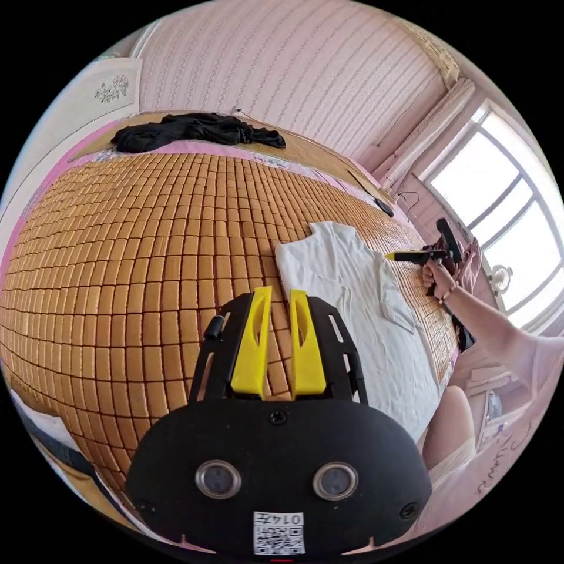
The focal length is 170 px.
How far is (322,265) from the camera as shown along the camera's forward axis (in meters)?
0.312

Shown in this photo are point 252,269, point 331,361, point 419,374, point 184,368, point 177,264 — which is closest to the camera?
point 331,361

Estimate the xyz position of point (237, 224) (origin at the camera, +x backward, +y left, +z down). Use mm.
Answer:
(-270, 81, -110)

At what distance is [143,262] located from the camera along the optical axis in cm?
17.3

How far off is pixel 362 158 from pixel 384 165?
0.922ft

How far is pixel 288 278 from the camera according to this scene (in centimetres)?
25.3

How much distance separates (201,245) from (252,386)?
220 mm

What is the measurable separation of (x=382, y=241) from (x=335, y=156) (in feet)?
3.449

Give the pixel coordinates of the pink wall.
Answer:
(305, 64)

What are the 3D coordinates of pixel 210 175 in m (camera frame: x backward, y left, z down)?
(-0.316, 0.175, -0.266)

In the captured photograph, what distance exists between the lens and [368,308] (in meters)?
0.316

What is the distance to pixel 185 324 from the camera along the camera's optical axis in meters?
0.167

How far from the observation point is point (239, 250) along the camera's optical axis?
0.805 feet

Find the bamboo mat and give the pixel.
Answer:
[128, 247]

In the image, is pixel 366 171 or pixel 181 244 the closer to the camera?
pixel 181 244

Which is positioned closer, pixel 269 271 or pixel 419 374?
pixel 269 271

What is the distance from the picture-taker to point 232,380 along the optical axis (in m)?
0.062

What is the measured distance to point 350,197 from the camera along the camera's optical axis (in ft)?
2.030

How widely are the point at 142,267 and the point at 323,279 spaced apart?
28.5 cm
